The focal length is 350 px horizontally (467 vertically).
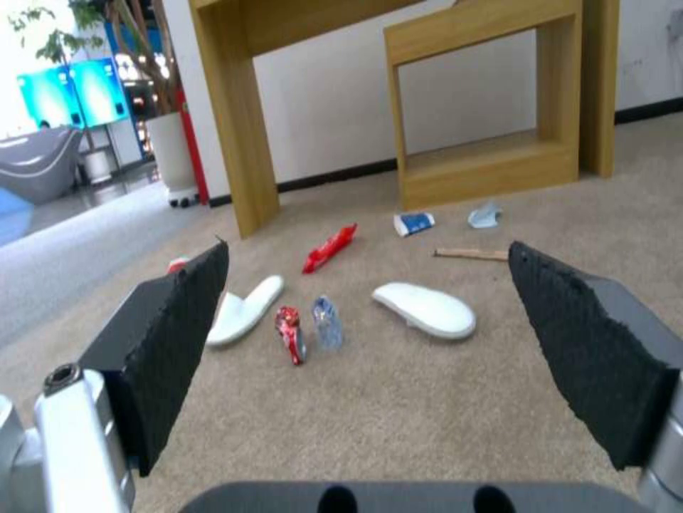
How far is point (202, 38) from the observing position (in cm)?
128.0

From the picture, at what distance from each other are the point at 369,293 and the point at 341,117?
1.24m

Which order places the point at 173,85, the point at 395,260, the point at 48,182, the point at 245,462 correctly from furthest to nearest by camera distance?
the point at 48,182, the point at 173,85, the point at 395,260, the point at 245,462

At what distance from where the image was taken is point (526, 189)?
1169mm

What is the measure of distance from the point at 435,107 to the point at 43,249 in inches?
106.74

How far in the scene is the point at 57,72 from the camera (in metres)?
6.19

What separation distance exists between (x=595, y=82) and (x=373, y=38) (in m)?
1.04

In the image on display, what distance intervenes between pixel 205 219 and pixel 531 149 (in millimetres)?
1658

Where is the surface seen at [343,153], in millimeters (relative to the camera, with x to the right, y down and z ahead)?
(10, -444, 1942)

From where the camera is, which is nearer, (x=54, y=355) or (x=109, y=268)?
(x=54, y=355)

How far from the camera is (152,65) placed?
2.35m

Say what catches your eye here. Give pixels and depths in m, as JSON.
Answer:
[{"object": "bottle", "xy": [328, 333], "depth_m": 0.689}]

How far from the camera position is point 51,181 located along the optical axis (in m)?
5.70

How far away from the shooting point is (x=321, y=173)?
2001 millimetres

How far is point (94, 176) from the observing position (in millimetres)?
6141

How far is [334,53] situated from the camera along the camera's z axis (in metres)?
1.83

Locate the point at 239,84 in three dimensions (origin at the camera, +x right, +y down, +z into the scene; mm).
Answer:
(-453, -574, 1505)

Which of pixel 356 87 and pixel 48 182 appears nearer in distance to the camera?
pixel 356 87
